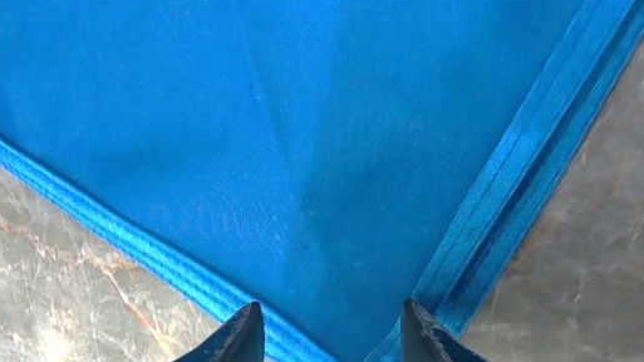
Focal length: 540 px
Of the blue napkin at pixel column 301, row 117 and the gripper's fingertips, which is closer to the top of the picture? the blue napkin at pixel column 301, row 117
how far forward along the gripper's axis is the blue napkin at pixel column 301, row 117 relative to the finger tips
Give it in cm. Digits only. 4.7
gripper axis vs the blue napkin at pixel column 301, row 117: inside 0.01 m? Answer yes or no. no
